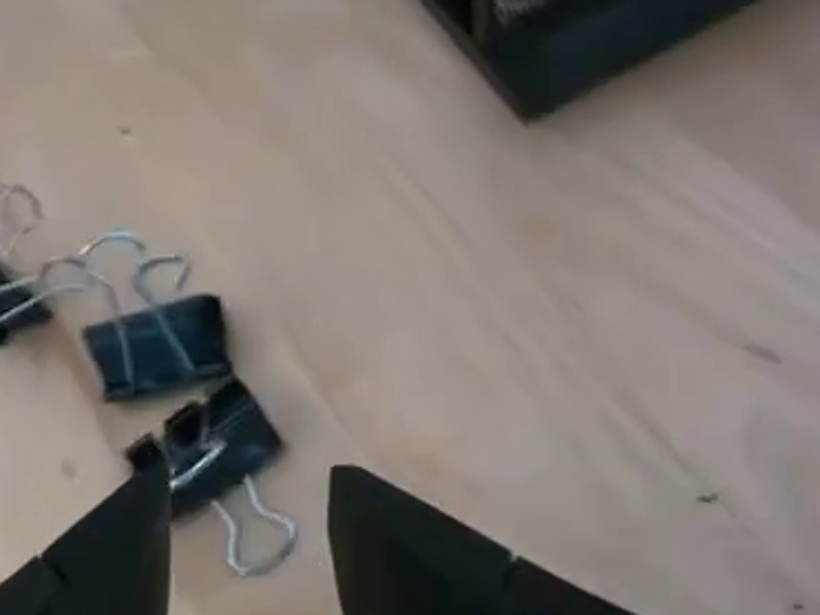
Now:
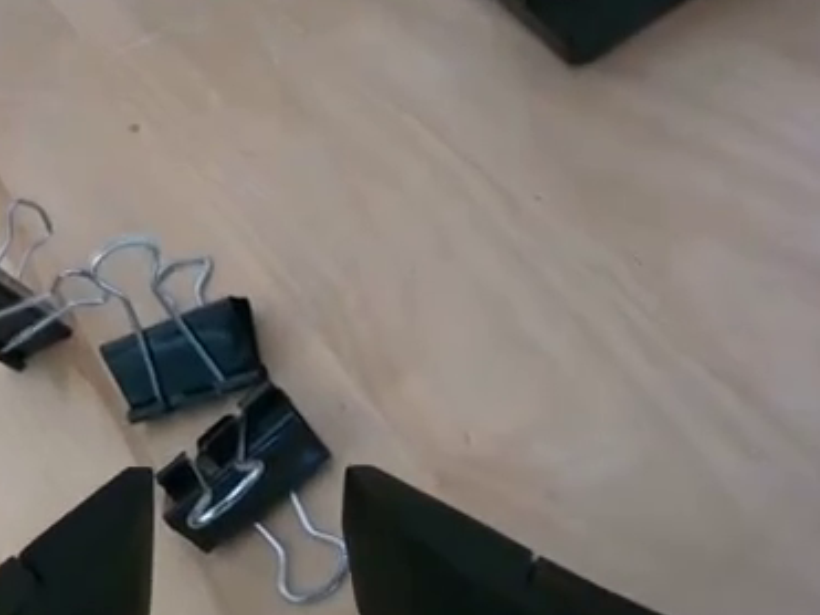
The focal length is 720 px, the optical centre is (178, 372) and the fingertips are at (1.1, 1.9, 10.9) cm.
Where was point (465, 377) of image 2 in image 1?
[408, 383]
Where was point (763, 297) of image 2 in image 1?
[660, 336]
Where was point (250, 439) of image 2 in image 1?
[212, 424]
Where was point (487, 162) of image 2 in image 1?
[442, 196]
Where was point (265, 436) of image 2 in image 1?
[225, 422]
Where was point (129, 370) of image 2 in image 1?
[106, 354]
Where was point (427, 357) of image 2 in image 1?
[376, 363]
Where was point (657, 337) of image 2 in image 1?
[573, 363]
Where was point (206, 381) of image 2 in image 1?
[177, 369]
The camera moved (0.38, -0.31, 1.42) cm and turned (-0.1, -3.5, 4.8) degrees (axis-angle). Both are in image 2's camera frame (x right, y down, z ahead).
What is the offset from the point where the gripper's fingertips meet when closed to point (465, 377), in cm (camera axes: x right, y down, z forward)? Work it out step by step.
Match in image 1: (408, 383)
Lens distortion: small, but the point shifts too little to triangulate reliably
Depth by eye ≈ 13.5 cm
Right of the camera = (x - centre x) * depth / focal length = (465 - 178) * 13.5 / 720 = 5.4 cm
Down from the camera = (y - centre y) * depth / focal length = (377 - 372) * 13.5 / 720 = 0.1 cm
Offset = (right, down, depth) - fingertips = (5.4, 0.1, 13.5) - (1.1, 1.9, 10.9) = (4.3, -1.8, 2.6) cm
Between the fingers? no
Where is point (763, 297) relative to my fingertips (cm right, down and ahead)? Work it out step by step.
Match in image 1: (660, 336)
Lens distortion: small
Corrected for the turn = (660, 336) rotated by (0.1, 3.5, -4.8) degrees = (721, 289)
Parallax in x = 721 - 763 = -42 px
Pixels from centre = 721 - 178 = 543 px
Depth = (focal length * move right - pixels from centre * move ahead) / parallax = (720 * 0.38 - 543 * 1.42) / (-42) = (273.6 - 771.06) / (-42) = -497.46 / (-42) = 11.8 cm
Right of the camera = (x - centre x) * depth / focal length = (763 - 178) * 11.8 / 720 = 9.6 cm
Down from the camera = (y - centre y) * depth / focal length = (297 - 372) * 11.8 / 720 = -1.2 cm
Offset = (right, down, depth) - fingertips = (9.6, -1.2, 11.8) - (1.1, 1.9, 10.9) = (8.5, -3.1, 0.9) cm
Between the fingers? no
